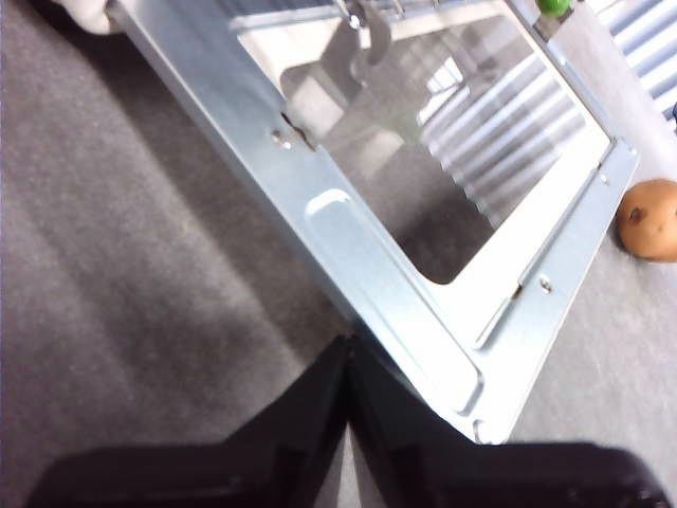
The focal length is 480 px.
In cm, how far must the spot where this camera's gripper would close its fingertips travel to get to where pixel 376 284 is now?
2.5

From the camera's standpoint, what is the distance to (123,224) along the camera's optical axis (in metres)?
0.149

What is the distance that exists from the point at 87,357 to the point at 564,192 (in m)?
0.218

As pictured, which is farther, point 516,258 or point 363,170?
point 363,170

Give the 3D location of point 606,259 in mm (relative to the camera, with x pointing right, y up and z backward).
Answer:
(191, -4, -356)

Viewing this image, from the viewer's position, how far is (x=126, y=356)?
13.4 centimetres

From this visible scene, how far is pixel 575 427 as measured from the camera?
9.82 inches

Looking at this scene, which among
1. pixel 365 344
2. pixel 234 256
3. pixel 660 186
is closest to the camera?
pixel 365 344

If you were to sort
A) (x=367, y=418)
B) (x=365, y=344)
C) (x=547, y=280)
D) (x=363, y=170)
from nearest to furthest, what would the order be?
(x=367, y=418)
(x=365, y=344)
(x=547, y=280)
(x=363, y=170)

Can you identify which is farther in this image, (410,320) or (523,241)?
(523,241)

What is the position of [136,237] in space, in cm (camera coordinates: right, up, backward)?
(-6.5, 0.5, -15.0)

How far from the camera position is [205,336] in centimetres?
15.0

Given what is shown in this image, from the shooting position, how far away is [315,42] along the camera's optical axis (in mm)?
181

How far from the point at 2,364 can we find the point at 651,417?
13.37 inches

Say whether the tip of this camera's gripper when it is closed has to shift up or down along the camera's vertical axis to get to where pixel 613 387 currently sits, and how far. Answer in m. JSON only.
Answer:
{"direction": "down", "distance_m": 0.050}

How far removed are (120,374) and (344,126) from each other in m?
0.147

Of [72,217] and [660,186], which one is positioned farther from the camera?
[660,186]

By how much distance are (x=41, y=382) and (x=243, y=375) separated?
5.5 centimetres

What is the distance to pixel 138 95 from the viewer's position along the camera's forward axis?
17.0 centimetres

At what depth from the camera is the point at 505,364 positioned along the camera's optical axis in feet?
0.499

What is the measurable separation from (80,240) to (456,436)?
4.61 inches

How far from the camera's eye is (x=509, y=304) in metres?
0.170

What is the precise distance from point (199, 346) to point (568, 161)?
0.714ft

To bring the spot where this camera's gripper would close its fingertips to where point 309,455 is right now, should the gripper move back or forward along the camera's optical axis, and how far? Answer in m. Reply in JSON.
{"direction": "back", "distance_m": 0.047}

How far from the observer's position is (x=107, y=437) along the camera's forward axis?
0.407 feet

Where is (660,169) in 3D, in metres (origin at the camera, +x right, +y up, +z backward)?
(0.354, 0.096, -0.544)

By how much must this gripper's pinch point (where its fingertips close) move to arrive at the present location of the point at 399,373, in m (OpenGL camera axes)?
(0.013, -0.002, -0.004)
